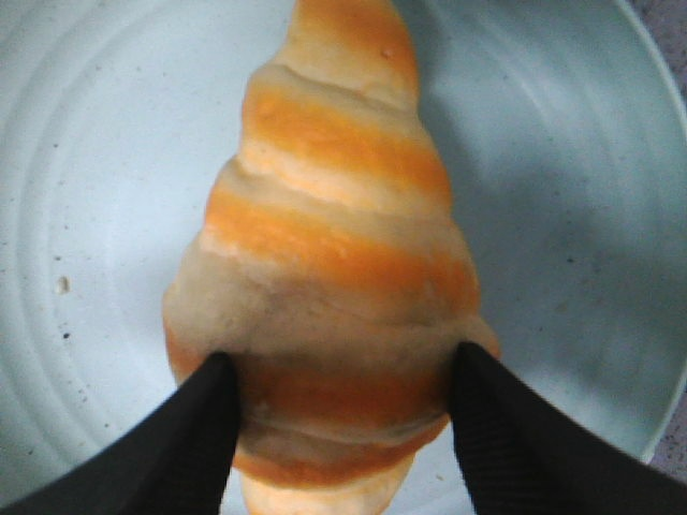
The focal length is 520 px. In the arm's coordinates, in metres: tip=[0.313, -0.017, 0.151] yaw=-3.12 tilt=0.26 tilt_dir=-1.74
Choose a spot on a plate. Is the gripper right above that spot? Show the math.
Plate: at (554, 113)
Where the gripper would land: (350, 389)
Gap right in the image ~ 0.063 m
Gap up in the image ~ 0.065 m
Image right, in the arm's axes = (cos(yaw), sin(yaw)) = (cos(-3.12), sin(-3.12)) = (-1.000, -0.022)
Image up, in the arm's axes = (-sin(yaw), cos(yaw)) = (0.022, -1.000)
Move = gap right * image right + gap up * image up = 0.063 * (-1.000, -0.022) + 0.065 * (0.022, -1.000) = (-0.062, -0.066) m
Goal = tip + move = (0.313, -0.017) + (-0.062, -0.066) = (0.251, -0.083) m
Length of the move = sqrt((-0.062)**2 + (-0.066)**2) = 0.091 m
Lined up (within 0.02 m)? 0.091 >= 0.02, so no
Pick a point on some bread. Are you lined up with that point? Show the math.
Bread: at (327, 274)
Where the gripper would land: (350, 389)
Gap right in the image ~ -0.004 m
Gap up in the image ~ 0.027 m
Image right, in the arm's axes = (cos(yaw), sin(yaw)) = (cos(-3.12), sin(-3.12)) = (-1.000, -0.022)
Image up, in the arm's axes = (-sin(yaw), cos(yaw)) = (0.022, -1.000)
Move = gap right * image right + gap up * image up = -0.004 * (-1.000, -0.022) + 0.027 * (0.022, -1.000) = (0.005, -0.027) m
Goal = tip + move = (0.313, -0.017) + (0.005, -0.027) = (0.318, -0.044) m
Length of the move = sqrt(0.005**2 + (-0.027)**2) = 0.027 m
Lined up (within 0.02 m)? 0.027 >= 0.02, so no
